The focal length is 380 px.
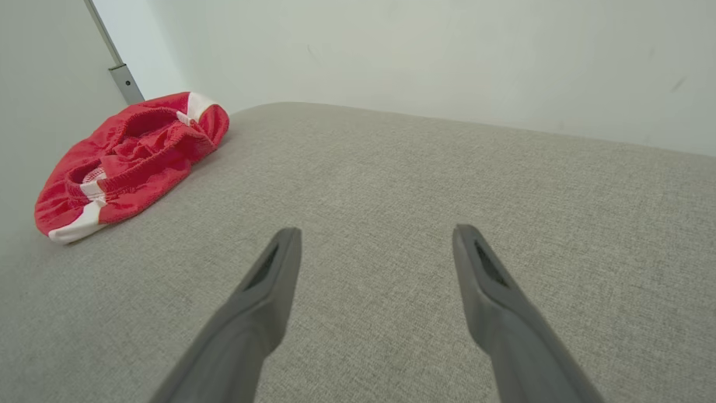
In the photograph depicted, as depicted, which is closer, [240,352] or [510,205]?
[240,352]

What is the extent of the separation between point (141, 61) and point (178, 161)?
870mm

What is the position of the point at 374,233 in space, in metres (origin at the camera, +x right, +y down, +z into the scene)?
(0.011, 0.021, 0.252)

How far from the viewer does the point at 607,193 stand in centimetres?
23.7

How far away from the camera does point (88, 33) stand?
987mm

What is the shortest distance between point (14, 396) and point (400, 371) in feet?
0.776

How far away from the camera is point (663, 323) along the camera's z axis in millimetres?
152

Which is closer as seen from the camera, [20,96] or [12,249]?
[12,249]

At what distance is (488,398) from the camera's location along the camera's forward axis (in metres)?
0.147

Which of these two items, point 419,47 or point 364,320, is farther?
point 419,47

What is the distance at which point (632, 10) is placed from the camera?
399mm

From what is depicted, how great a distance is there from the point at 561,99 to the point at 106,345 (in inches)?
21.29

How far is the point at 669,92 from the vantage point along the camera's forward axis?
40.8 cm

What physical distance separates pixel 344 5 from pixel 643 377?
65.7cm

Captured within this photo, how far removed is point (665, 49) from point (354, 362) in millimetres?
469

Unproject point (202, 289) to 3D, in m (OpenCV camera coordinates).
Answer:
(-0.099, 0.057, 0.251)

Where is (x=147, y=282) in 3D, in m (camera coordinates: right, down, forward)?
(-0.146, 0.057, 0.274)

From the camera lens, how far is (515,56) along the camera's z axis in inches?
19.90

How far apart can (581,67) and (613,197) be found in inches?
11.81

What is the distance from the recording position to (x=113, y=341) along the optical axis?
23.7 cm

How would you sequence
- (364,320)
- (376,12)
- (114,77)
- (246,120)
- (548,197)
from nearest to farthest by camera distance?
(364,320) < (548,197) < (246,120) < (376,12) < (114,77)

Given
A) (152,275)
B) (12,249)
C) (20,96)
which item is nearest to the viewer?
(152,275)

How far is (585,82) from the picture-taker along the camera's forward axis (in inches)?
18.22
